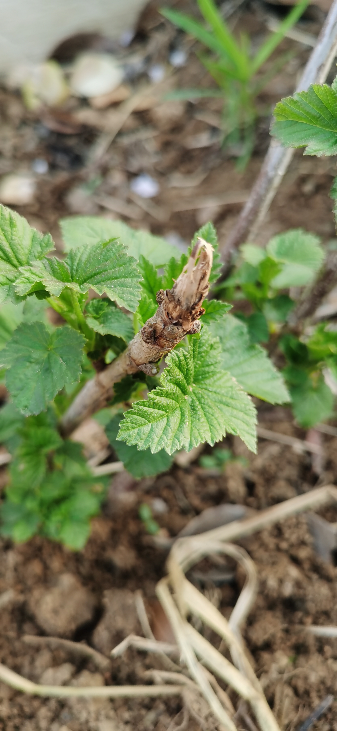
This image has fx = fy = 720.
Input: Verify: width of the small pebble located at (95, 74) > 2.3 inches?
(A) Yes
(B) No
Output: (B)
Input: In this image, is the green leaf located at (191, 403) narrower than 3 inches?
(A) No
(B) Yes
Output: (B)
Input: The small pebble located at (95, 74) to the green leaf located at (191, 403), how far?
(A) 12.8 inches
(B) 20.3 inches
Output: (A)
